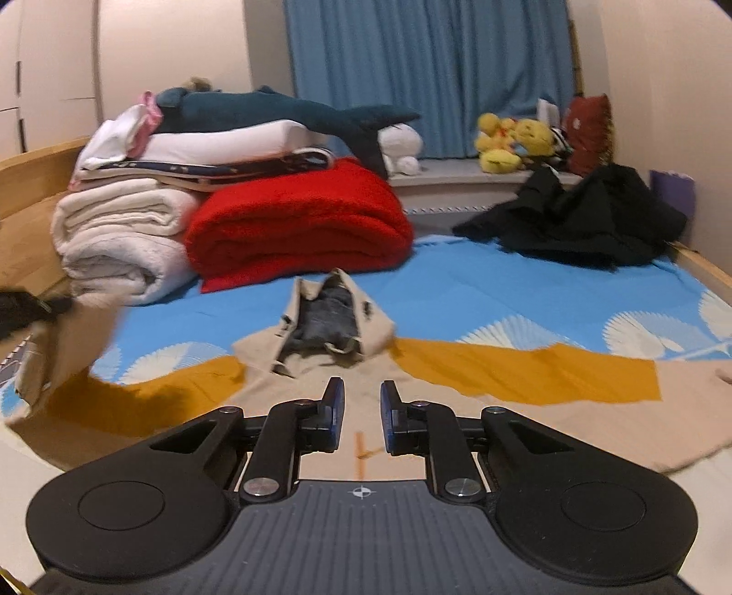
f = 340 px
camera-to-plush shark distance (centimeters): 84.6
camera-to-black garment located at (608,222) distance (centimeters): 70.7
camera-to-red blanket distance (centimeters): 75.7
the red blanket_width (centimeters): 24.8
